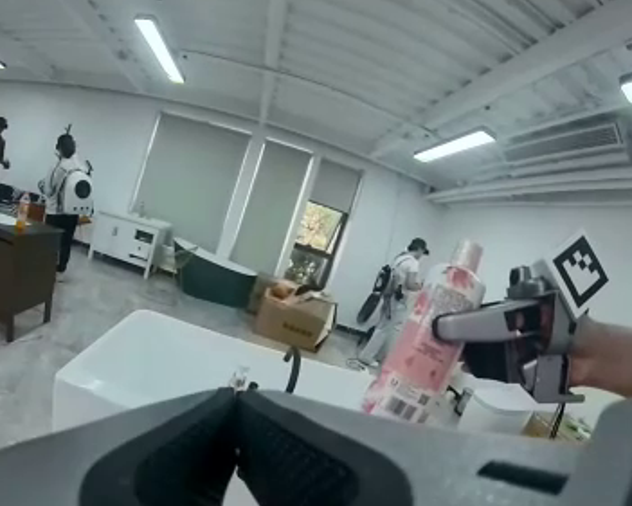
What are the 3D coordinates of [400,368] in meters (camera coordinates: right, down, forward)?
(0.089, 0.115, 0.271)

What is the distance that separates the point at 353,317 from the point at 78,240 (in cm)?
491.9

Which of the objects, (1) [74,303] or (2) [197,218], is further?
(2) [197,218]

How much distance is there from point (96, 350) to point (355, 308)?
4305mm

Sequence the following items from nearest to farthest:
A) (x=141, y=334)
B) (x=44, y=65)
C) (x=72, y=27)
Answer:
(x=141, y=334), (x=72, y=27), (x=44, y=65)

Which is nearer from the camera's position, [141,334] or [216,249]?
[141,334]

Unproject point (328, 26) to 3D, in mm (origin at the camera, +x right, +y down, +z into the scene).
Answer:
(217, -1884, 1957)

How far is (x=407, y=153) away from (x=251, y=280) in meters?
3.059

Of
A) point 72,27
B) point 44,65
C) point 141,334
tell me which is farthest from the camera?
point 44,65

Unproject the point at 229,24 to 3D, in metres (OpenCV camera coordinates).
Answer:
(-0.665, -2.168, 2.031)

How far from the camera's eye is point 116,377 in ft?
2.875

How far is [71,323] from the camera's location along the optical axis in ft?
5.175

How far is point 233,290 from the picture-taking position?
3.592 metres

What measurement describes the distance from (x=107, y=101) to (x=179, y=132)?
4.714 feet

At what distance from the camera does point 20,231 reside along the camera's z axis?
1.016 meters

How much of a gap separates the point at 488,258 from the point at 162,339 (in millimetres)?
4083

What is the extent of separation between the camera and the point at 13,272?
970 mm

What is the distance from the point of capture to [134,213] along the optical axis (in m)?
3.680

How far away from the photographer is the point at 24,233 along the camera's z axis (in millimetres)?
1021

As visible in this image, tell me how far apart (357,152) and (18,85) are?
21.120ft

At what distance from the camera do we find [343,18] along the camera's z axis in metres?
1.844

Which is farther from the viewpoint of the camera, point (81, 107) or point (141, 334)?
point (81, 107)

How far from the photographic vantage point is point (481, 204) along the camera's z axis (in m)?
4.050
